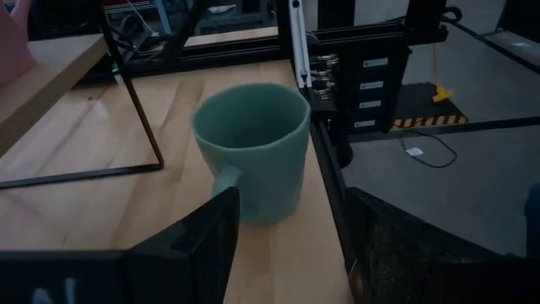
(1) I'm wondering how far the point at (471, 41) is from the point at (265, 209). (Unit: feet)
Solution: About 10 feet
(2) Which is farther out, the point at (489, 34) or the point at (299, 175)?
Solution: The point at (489, 34)
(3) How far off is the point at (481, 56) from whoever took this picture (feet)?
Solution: About 7 feet
